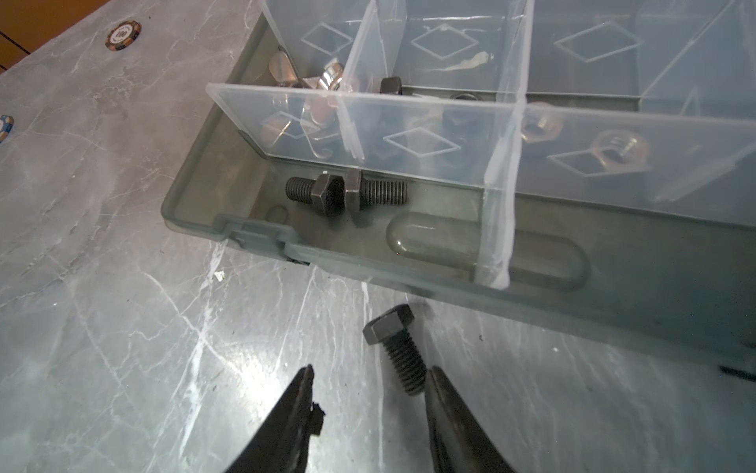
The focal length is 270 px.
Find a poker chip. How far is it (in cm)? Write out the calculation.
Position in the image: (122, 36)
Endpoints: (108, 47), (139, 23)
Apparent size = √((139 − 108)² + (47 − 23)²) = 39 px
Real size ≈ 4.0 cm
Depth = focal length × real size ÷ apparent size = 270 × 4.0 ÷ 39 = 27.7 cm
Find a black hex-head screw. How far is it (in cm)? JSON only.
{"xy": [384, 330], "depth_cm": 11.4}
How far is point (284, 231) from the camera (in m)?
0.106
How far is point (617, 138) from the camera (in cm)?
9.3
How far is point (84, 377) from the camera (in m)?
0.159
